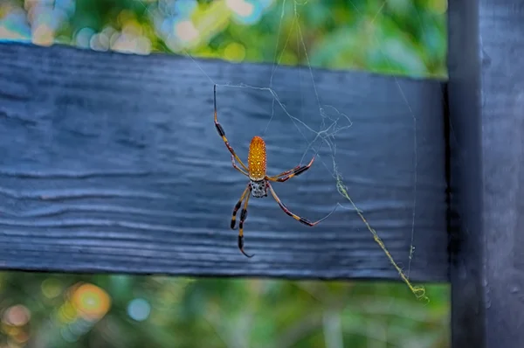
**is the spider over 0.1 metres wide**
No.

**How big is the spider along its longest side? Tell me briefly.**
My estimate is 0.078 metres.

